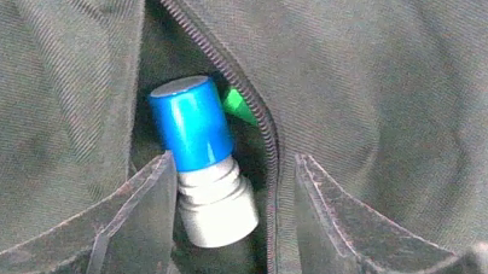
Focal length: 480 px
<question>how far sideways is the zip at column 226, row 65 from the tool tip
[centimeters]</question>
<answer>0.3 cm to the left</answer>
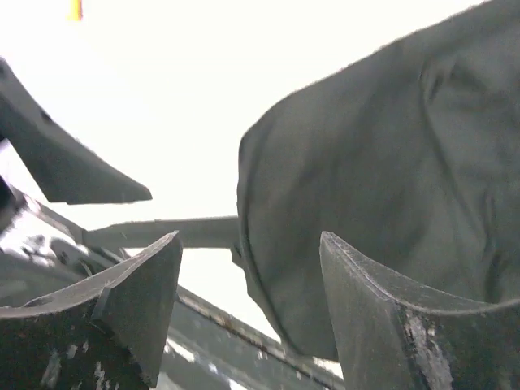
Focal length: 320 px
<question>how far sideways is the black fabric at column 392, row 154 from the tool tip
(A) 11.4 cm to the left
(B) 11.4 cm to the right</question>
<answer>B</answer>
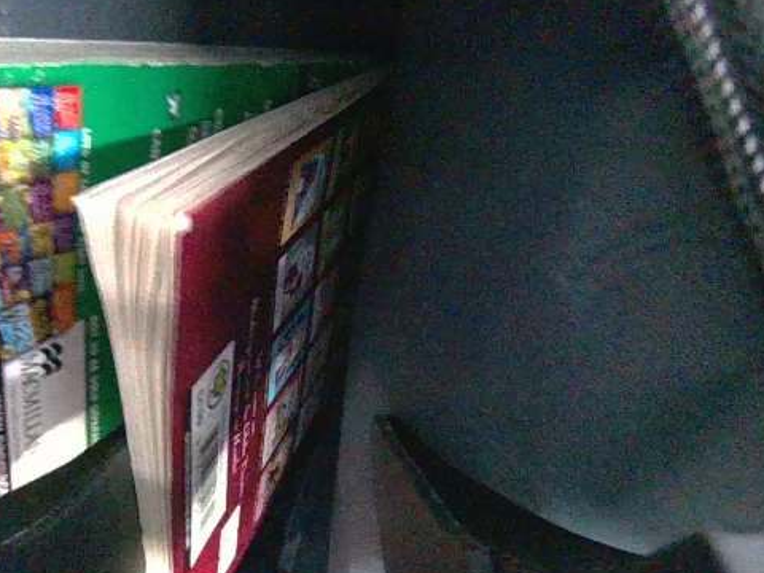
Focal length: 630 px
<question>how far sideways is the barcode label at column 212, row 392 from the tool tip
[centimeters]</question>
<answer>1.0 cm to the left</answer>
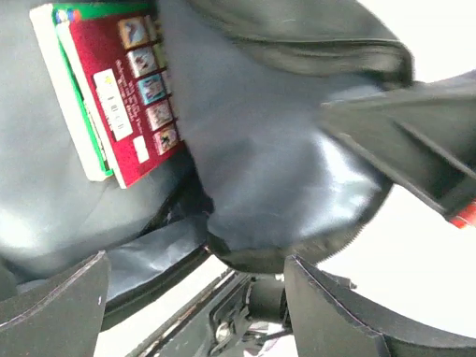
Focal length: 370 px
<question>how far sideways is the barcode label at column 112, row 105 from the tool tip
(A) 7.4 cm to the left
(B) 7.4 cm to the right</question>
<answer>A</answer>
